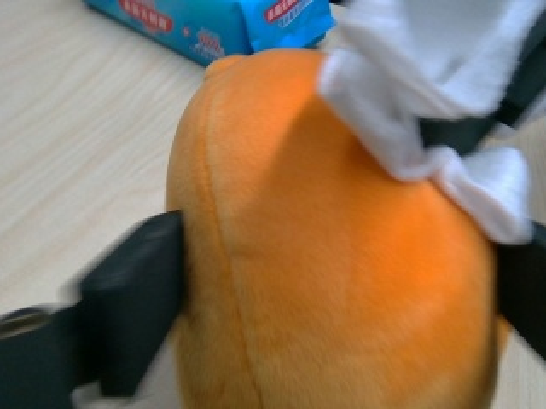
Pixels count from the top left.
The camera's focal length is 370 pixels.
straight-line distance the wipe at pixel [429, 69] to the spot at [500, 208] ... 3.0 cm
sensor-to-spot at [145, 341] distance ... 7.1 cm
3D distance between the plush toy at pixel [326, 256] and the spot at [463, 268] ... 3.4 cm
the plush toy at pixel [326, 256] depth from viewpoint ... 6.9 cm
the wipe at pixel [429, 69] distance to camera ... 6.4 cm
